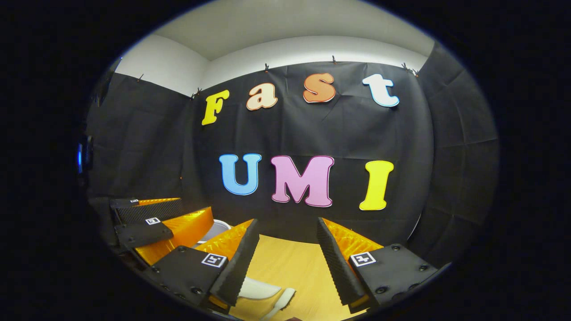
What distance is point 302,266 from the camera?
0.494 meters

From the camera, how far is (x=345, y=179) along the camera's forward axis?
2.090 ft

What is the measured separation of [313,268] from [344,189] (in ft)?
1.507

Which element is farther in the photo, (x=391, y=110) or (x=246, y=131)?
(x=246, y=131)

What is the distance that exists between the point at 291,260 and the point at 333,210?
14.10 inches

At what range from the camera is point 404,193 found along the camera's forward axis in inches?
21.02

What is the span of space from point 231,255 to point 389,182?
72.9 centimetres

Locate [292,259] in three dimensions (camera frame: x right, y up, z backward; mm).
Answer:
(32, -531, -556)

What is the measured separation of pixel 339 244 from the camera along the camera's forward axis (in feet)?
0.281

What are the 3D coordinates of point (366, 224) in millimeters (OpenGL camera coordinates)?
(427, -362, -610)

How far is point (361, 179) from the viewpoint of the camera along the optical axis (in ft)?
2.003

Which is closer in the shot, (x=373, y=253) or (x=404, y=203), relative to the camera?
(x=373, y=253)

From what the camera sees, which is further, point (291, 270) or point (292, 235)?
point (292, 235)

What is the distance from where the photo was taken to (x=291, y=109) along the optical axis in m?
0.688

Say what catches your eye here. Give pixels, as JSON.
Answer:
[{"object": "bin", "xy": [217, 229]}, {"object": "broom", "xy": [282, 301]}, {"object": "dustpan", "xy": [258, 289]}]

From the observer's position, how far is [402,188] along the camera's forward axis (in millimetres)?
538

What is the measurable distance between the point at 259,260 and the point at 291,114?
33.06 inches

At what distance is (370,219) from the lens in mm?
602
